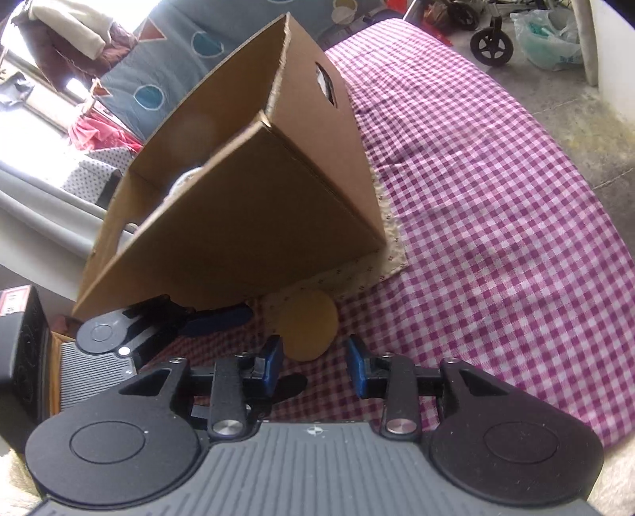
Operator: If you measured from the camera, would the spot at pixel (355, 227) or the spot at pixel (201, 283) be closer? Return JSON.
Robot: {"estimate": "spot at pixel (355, 227)"}
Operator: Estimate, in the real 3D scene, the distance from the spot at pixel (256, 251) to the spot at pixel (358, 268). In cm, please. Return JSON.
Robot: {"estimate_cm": 6.7}
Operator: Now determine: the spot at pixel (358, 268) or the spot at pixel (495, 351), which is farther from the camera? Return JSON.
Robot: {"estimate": "spot at pixel (358, 268)"}
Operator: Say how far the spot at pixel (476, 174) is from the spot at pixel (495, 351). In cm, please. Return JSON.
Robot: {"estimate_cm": 11.3}
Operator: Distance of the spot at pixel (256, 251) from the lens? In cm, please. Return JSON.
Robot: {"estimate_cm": 18.1}
